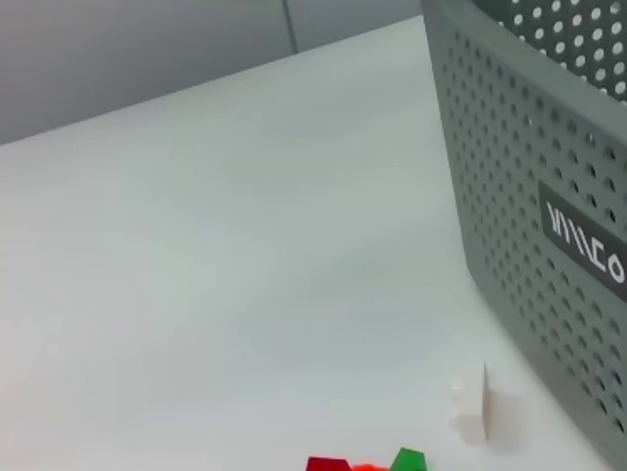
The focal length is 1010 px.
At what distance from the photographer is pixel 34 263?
57.3 centimetres

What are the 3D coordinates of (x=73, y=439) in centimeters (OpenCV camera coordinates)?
(-10.2, 8.7, 44.1)

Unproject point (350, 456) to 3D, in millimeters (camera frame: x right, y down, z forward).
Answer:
(14, 86, 398)

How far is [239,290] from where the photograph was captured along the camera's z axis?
0.509 m

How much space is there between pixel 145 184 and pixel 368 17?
0.982ft

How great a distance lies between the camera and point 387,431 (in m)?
0.405

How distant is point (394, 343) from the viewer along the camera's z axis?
0.450m

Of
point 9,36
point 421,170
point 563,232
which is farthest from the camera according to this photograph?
point 9,36

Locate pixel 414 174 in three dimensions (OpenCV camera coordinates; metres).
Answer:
(0.057, -0.035, 0.570)

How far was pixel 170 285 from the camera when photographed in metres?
0.526

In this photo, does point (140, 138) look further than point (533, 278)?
Yes

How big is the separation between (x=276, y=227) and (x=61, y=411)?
6.09 inches

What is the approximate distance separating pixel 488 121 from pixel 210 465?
0.573 ft

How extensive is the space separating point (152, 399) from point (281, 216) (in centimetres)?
14.8

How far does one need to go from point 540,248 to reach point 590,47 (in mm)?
161

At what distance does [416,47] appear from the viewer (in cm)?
71.9

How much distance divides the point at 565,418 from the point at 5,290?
1.026ft

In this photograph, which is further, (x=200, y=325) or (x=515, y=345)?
(x=200, y=325)

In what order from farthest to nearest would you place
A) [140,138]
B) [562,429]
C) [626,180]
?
[140,138]
[562,429]
[626,180]

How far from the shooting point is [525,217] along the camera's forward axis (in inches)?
13.93

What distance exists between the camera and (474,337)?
442 mm

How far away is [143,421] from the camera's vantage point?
0.441 meters

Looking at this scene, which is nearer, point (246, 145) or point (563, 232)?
point (563, 232)
